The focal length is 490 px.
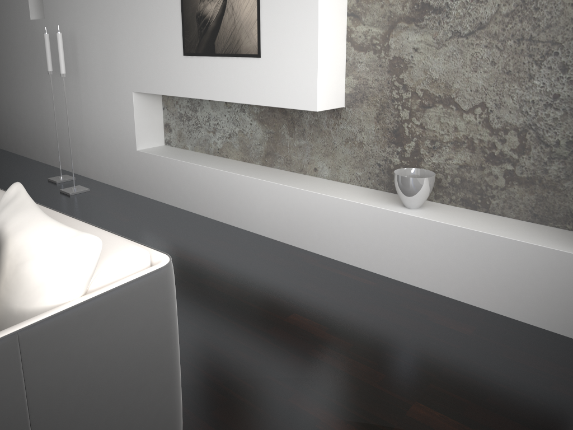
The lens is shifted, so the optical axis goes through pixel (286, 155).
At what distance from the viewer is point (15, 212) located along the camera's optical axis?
134 cm

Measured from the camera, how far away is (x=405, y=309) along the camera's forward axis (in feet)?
7.82

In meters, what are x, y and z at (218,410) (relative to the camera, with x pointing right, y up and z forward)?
(-0.24, -0.89, 1.72)

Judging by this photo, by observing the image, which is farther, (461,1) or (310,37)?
(310,37)

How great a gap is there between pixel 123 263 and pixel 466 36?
200 centimetres

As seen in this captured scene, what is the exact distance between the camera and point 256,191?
128 inches

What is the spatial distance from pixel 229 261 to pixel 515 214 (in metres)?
1.58

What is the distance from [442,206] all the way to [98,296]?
1.99 m

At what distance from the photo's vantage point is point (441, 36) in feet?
8.44

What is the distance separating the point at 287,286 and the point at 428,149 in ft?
3.52

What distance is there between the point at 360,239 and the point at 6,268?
193cm

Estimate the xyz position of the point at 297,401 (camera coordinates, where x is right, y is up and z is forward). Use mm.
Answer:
(41, -881, 1771)

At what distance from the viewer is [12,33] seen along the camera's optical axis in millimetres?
5252

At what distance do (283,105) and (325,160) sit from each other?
1.58 feet

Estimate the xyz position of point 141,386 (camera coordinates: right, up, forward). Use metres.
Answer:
(-0.39, -0.62, 1.33)

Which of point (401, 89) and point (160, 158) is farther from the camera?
point (160, 158)

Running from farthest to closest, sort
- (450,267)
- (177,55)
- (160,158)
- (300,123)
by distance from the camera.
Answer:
1. (160,158)
2. (177,55)
3. (300,123)
4. (450,267)

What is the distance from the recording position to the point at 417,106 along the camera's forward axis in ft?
8.94

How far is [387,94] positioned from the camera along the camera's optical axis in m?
2.83

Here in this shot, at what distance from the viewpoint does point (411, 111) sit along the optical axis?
9.03 feet

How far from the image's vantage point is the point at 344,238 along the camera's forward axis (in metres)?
2.85

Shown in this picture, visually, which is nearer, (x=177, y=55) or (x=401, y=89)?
(x=401, y=89)

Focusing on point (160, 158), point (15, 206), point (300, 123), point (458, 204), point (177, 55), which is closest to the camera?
point (15, 206)
